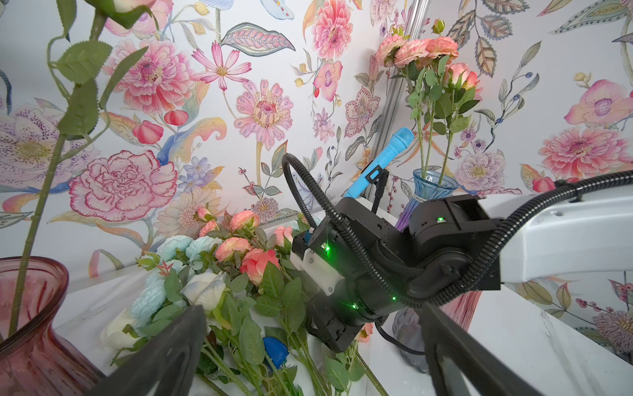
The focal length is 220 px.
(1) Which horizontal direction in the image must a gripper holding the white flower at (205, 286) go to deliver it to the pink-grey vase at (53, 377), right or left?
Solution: Left.
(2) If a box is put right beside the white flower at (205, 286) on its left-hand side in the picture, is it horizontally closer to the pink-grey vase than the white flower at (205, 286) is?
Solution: Yes.
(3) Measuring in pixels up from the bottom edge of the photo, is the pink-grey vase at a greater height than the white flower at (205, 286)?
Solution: No.
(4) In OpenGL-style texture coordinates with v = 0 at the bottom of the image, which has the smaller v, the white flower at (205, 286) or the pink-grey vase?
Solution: The pink-grey vase.
